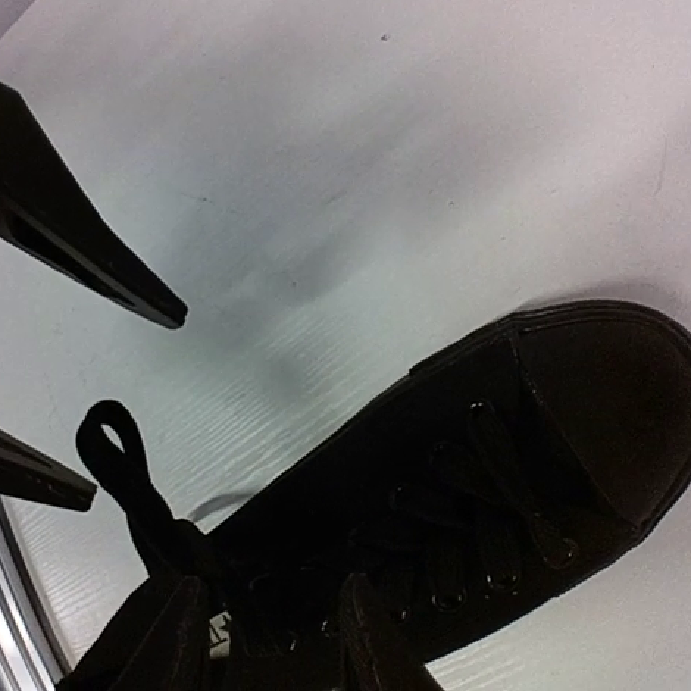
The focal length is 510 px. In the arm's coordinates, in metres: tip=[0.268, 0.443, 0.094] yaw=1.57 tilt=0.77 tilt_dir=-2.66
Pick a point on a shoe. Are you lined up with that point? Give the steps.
Shoe: at (530, 452)
Spot straight below the gripper: (353, 547)
Error right in the image ≈ 0.050 m
Error up in the image ≈ 0.026 m
Image right, in the arm's axes = (cos(yaw), sin(yaw)) = (cos(1.57), sin(1.57)) = (0.001, 1.000)
Image up, in the arm's axes = (-sin(yaw), cos(yaw)) = (-1.000, 0.001)
Move = error right × image right + error up × image up = 0.050 × (0.001, 1.000) + 0.026 × (-1.000, 0.001) = (-0.026, 0.050) m
Goal = tip + move = (0.268, 0.443) + (-0.026, 0.050) = (0.242, 0.493) m
Distance to move = √((-0.026)² + 0.050²) = 0.056 m
Lined up (within 0.02 m)? 0.056 ≥ 0.02, so no
